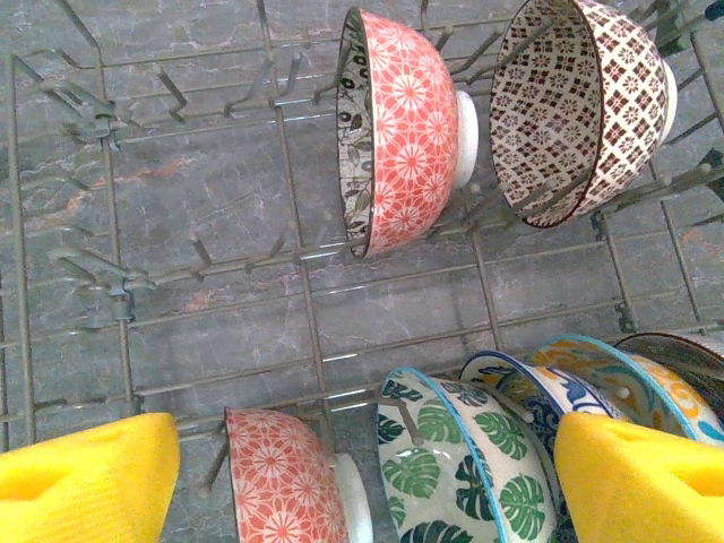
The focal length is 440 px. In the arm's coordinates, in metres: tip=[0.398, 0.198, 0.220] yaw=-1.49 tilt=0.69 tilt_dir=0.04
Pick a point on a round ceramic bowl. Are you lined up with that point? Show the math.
Round ceramic bowl: at (405, 129)
Where the gripper would land if lowered vertically: (356, 395)
Offset right in the picture ≈ 0.016 m
Offset up in the picture ≈ 0.103 m
Picture right, in the arm's axes = (cos(yaw), sin(yaw)) = (cos(-1.49), sin(-1.49)) = (0.081, -0.997)
Picture up, in the arm's axes = (-sin(yaw), cos(yaw)) = (0.997, 0.081)
Move = offset right · picture right + offset up · picture up = 0.016 · (0.081, -0.997) + 0.103 · (0.997, 0.081) = (0.104, -0.008) m
New position = tip + move = (0.398, 0.198) + (0.104, -0.008) = (0.502, 0.190) m
Distance to move = √(0.104² + (-0.008)²) = 0.104 m
Lined up (within 0.02 m)? 0.104 ≥ 0.02, so no
